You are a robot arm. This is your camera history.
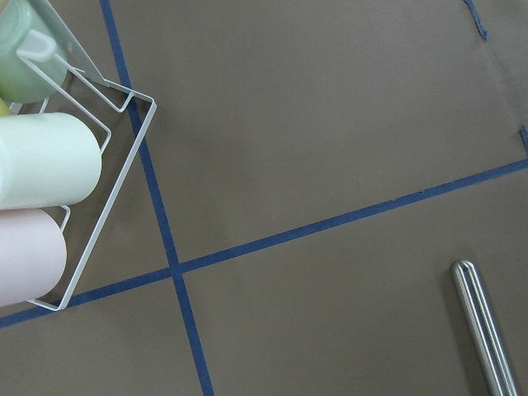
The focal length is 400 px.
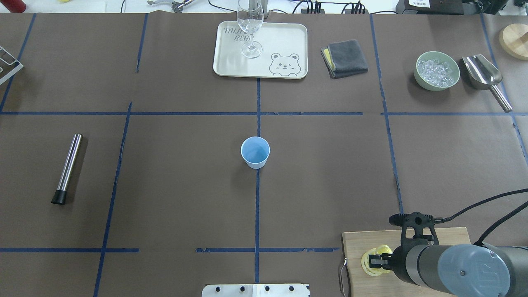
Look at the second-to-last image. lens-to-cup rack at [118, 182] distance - 41.0 cm.
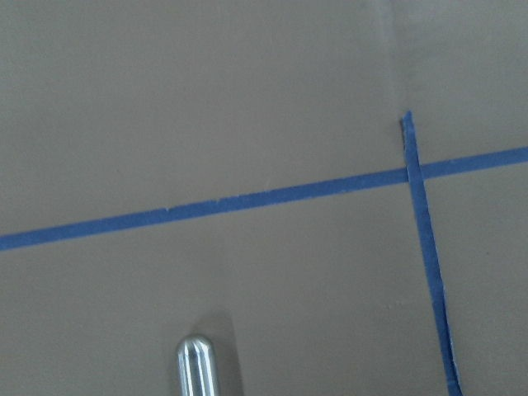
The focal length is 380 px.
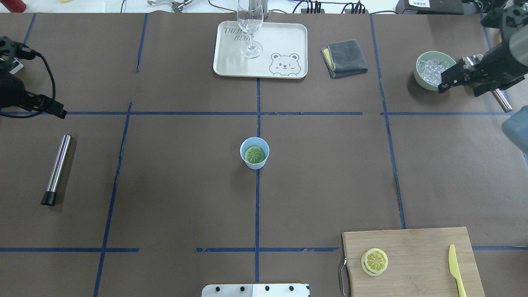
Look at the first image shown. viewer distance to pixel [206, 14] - 44.9 cm.
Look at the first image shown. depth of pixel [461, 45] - 45.8 cm.
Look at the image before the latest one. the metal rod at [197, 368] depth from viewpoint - 25.1 cm.
